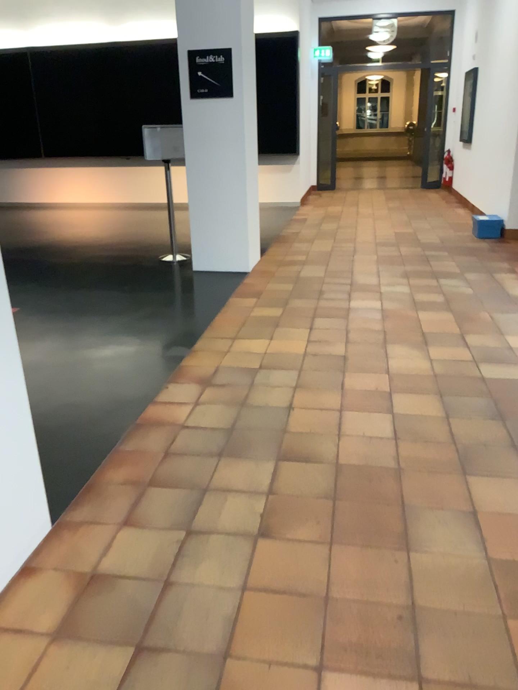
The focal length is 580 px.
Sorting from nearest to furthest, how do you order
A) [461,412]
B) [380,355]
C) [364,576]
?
[364,576] → [461,412] → [380,355]

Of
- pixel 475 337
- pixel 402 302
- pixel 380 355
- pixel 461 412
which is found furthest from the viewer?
pixel 402 302

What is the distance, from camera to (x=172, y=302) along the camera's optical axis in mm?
4762

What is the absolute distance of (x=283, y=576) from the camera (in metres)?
1.82

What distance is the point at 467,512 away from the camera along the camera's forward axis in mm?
2100

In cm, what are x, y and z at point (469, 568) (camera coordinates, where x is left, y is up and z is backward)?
(-67, -74, -183)

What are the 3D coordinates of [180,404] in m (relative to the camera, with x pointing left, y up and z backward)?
(0.40, -0.35, -2.98)

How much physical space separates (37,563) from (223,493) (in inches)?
27.6

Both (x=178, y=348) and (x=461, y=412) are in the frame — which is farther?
(x=178, y=348)

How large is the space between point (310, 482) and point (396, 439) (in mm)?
525

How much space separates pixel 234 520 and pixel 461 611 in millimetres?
805

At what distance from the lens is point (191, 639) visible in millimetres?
1602

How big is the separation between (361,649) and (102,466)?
52.4 inches

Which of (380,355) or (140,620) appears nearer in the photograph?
(140,620)

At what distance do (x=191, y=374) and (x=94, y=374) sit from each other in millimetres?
572

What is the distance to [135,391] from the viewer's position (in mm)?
3150

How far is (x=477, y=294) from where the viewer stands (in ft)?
15.5

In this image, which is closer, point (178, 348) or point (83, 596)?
point (83, 596)

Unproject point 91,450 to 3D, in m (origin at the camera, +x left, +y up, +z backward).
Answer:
(0.74, -0.50, -2.57)

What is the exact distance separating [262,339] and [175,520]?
1904 millimetres

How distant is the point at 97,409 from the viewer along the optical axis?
2943mm

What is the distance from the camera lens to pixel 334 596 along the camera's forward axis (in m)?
1.73

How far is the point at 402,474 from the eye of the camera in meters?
2.33
